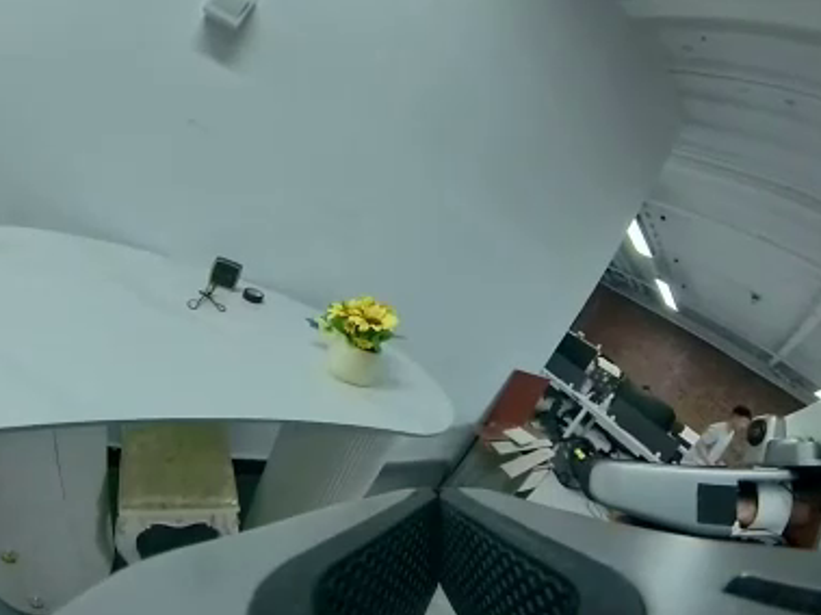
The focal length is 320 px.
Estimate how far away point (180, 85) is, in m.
0.486
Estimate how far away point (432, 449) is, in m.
1.663
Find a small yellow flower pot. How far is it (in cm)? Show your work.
Pixel: (358, 367)
Edge pixels: (329, 352), (380, 376)
Apparent span = √((380 − 329)² + (376 − 352)²) = 56 px
True span ≈ 11.4 cm
Depth = focal length × true span / apparent span = 320 × 11.4 / 56 = 65.1 cm
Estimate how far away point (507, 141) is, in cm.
100.6
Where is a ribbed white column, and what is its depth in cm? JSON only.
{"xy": [315, 466], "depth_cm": 66.9}
